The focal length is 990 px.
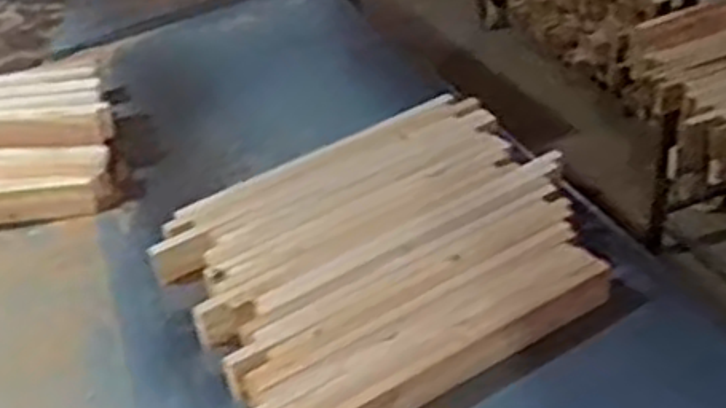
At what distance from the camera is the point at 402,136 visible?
156.2cm

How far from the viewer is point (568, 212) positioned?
4.533 ft

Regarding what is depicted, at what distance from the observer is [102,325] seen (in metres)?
1.350

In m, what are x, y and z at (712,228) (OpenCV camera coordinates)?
(0.866, 0.070, 2.593)

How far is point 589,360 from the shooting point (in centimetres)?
120.5

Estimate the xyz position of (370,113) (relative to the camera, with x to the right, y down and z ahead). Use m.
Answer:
(0.010, -0.160, 1.853)

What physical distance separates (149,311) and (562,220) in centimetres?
58.2

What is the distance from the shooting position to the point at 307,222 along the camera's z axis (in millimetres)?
1408

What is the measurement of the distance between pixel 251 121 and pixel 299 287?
0.676 metres

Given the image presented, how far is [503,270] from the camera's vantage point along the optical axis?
4.226 feet

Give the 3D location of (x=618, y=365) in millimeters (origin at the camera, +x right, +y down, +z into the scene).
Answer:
(300, 194, 1197)

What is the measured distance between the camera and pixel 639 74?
206.2 centimetres

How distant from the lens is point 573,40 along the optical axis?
8.905ft

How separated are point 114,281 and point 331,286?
35.5cm

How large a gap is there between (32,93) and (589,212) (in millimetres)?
931

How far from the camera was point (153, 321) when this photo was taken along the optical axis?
1.372 m

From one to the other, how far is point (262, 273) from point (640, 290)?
1.610ft
